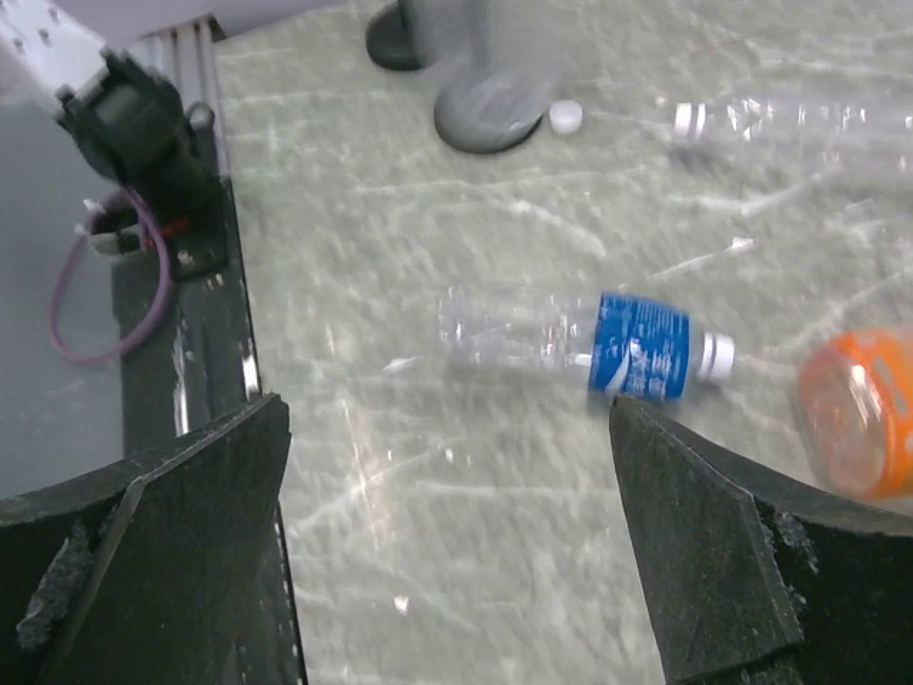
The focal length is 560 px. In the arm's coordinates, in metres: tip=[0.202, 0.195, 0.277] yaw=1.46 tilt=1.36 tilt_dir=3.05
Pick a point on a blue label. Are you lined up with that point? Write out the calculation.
Blue label: at (642, 348)
Going straight down, the gripper lands at: (511, 545)
Error right in the picture ≈ 0.097 m
Error up in the picture ≈ 0.117 m
Picture right, in the arm's axes = (cos(yaw), sin(yaw)) = (cos(1.46), sin(1.46)) = (0.111, 0.994)
Picture up, in the arm's axes = (-sin(yaw), cos(yaw)) = (-0.994, 0.111)
Move = error right × picture right + error up × picture up = 0.097 × (0.111, 0.994) + 0.117 × (-0.994, 0.111) = (-0.106, 0.109) m
Goal = tip + move = (0.202, 0.195) + (-0.106, 0.109) = (0.096, 0.304) m
Distance to move = √((-0.106)² + 0.109²) = 0.152 m
Lined up (within 0.02 m)? 0.152 ≥ 0.02, so no
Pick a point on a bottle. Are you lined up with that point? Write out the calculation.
Bottle: at (614, 343)
Going straight down, the gripper lands at: (511, 545)
Error right in the picture ≈ 0.078 m
Error up in the picture ≈ 0.123 m
Picture right, in the arm's axes = (cos(yaw), sin(yaw)) = (cos(1.46), sin(1.46)) = (0.111, 0.994)
Picture up, in the arm's axes = (-sin(yaw), cos(yaw)) = (-0.994, 0.111)
Move = error right × picture right + error up × picture up = 0.078 × (0.111, 0.994) + 0.123 × (-0.994, 0.111) = (-0.114, 0.091) m
Goal = tip + move = (0.202, 0.195) + (-0.114, 0.091) = (0.088, 0.286) m
Distance to move = √((-0.114)² + 0.091²) = 0.146 m
Lined up (within 0.02 m)? 0.146 ≥ 0.02, so no
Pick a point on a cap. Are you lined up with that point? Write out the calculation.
Cap: at (718, 363)
Going straight down, the gripper lands at: (511, 545)
Error right in the picture ≈ 0.149 m
Error up in the picture ≈ 0.111 m
Picture right, in the arm's axes = (cos(yaw), sin(yaw)) = (cos(1.46), sin(1.46)) = (0.111, 0.994)
Picture up, in the arm's axes = (-sin(yaw), cos(yaw)) = (-0.994, 0.111)
Move = error right × picture right + error up × picture up = 0.149 × (0.111, 0.994) + 0.111 × (-0.994, 0.111) = (-0.094, 0.160) m
Goal = tip + move = (0.202, 0.195) + (-0.094, 0.160) = (0.108, 0.355) m
Distance to move = √((-0.094)² + 0.160²) = 0.186 m
Lined up (within 0.02 m)? 0.186 ≥ 0.02, so no
